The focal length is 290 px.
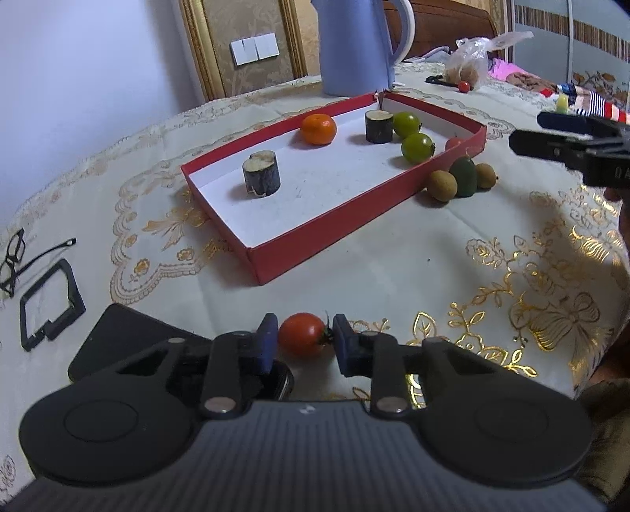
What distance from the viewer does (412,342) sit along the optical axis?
0.158 m

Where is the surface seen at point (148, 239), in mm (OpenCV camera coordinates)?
(-160, -10, 266)

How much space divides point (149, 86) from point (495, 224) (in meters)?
1.019

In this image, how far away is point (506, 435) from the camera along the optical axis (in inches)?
1.64

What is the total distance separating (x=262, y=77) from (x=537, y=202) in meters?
0.966

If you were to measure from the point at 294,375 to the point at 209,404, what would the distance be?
0.100 metres

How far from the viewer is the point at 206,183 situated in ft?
1.057

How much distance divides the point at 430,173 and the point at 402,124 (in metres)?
0.115

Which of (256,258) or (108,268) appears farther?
(108,268)

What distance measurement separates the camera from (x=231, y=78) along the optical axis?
0.846 metres

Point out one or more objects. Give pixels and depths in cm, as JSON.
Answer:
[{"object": "red tomato", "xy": [302, 334], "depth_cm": 14.2}, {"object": "red tray", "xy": [323, 232], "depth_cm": 20.7}, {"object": "dark phone", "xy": [130, 339], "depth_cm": 17.1}]

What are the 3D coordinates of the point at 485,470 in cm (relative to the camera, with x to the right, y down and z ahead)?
(3.2, 4.0, 3.4)

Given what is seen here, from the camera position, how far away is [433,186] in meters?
0.235

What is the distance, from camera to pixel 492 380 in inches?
2.44

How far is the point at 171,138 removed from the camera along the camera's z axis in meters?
0.489

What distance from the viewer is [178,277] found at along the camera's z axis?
0.727ft

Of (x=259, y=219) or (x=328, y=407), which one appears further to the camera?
(x=259, y=219)

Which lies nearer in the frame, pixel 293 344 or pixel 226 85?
pixel 293 344
